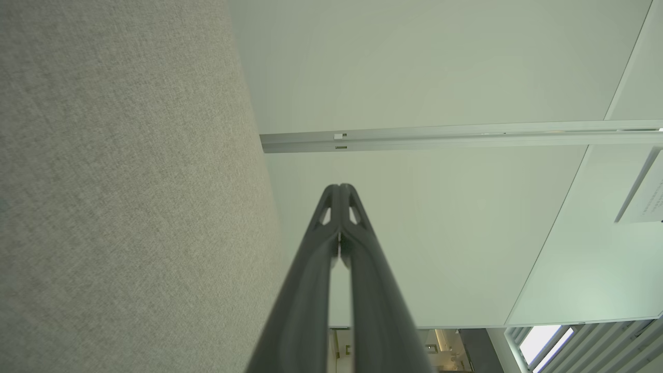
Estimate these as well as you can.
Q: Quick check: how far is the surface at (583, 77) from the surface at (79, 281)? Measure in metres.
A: ~0.886 meters
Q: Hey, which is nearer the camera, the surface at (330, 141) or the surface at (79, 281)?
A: the surface at (79, 281)
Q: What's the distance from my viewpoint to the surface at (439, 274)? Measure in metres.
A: ~0.939 meters
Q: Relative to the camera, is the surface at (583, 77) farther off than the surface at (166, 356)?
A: yes
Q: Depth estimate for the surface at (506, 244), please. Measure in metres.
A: ~0.834 meters
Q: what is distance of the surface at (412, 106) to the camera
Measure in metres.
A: ~0.645 meters
